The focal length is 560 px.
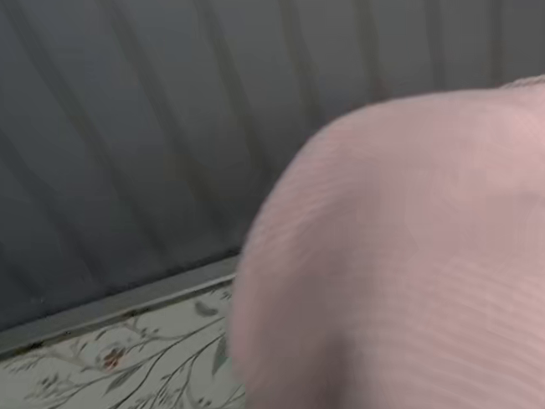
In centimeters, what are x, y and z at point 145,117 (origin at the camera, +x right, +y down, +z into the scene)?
(-9.4, -6.7, 48.6)

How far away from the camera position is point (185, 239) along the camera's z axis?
0.590 m

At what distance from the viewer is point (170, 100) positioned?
477 mm

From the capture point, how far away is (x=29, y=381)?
56.1cm

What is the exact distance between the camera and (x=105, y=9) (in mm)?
419

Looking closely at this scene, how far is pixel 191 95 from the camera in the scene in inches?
18.69

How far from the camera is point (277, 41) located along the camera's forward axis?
445 millimetres

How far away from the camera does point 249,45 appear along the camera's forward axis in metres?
0.445

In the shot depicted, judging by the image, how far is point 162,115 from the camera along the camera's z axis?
0.485 m

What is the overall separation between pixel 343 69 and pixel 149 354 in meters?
0.274

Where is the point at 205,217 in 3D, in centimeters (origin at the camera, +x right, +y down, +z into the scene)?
(-5.5, 0.8, 57.2)

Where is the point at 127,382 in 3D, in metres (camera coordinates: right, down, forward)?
(-0.105, 0.128, 0.531)

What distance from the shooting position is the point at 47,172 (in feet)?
1.689
